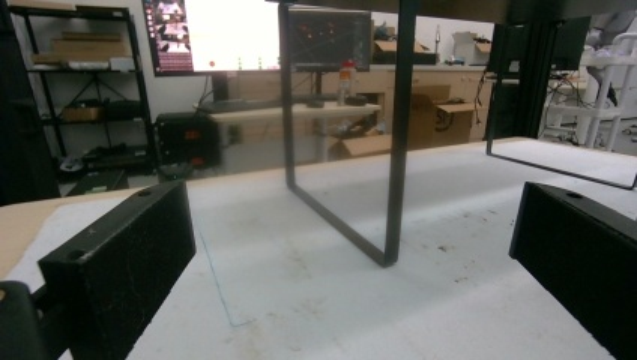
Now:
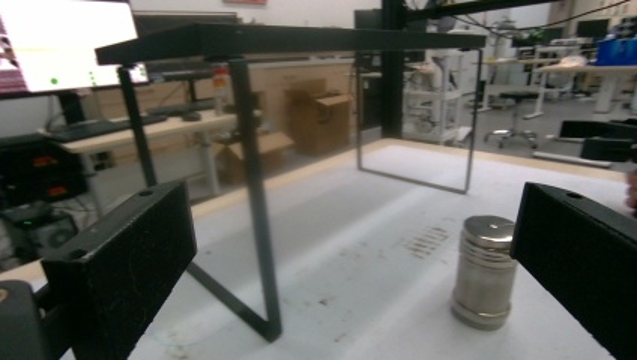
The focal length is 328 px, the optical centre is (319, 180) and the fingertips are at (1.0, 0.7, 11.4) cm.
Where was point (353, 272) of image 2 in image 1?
[478, 231]
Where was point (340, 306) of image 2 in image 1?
[462, 255]
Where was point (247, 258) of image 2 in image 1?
[364, 202]
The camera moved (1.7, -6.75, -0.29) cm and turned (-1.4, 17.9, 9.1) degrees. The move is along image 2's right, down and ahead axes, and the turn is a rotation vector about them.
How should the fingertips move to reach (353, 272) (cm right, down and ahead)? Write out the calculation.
Match in image 1: (478, 231)
Lens distortion: small
With the camera's turn undone = (478, 231) rotated by (1.4, -17.9, -9.1) degrees = (370, 203)
Shift in y = 203 - 272 = -69 px
Pixels from centre = 203 - 180 = 23 px
Depth = (focal length * move down - pixels from centre * move ahead) / shift = (328 * (-6.75) - 23 * (-0.29)) / (-69) = (-2214 - (-6.67)) / (-69) = -2207.33 / (-69) = 32.0 cm
Right of the camera = (x - centre x) * depth / focal length = (353 - 319) * 32.0 / 328 = 3.3 cm
Down from the camera = (y - centre y) * depth / focal length = (272 - 180) * 32.0 / 328 = 9.0 cm
From the fingertips = (right, down, depth) - fingertips = (3.3, 9.0, 32.0) - (1.0, 0.7, 11.4) = (2.3, 8.3, 20.6) cm
If I closed now, would that point be between the fingertips? no
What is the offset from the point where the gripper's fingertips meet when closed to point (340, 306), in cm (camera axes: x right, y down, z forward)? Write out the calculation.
Match in image 1: (462, 255)
Lens distortion: small
With the camera's turn undone = (462, 255) rotated by (1.4, -17.9, -9.1) degrees = (360, 227)
Shift in y = 227 - 306 = -79 px
Pixels from centre = 227 - 180 = 47 px
Depth = (focal length * move down - pixels from centre * move ahead) / shift = (328 * (-6.75) - 47 * (-0.29)) / (-79) = (-2214 - (-13.63)) / (-79) = -2200.37 / (-79) = 27.9 cm
Right of the camera = (x - centre x) * depth / focal length = (340 - 319) * 27.9 / 328 = 1.8 cm
Down from the camera = (y - centre y) * depth / focal length = (306 - 180) * 27.9 / 328 = 10.7 cm
From the fingertips = (right, down, depth) - fingertips = (1.8, 10.7, 27.9) - (1.0, 0.7, 11.4) = (0.8, 10.0, 16.5) cm
If I closed now, would that point be between the fingertips? no
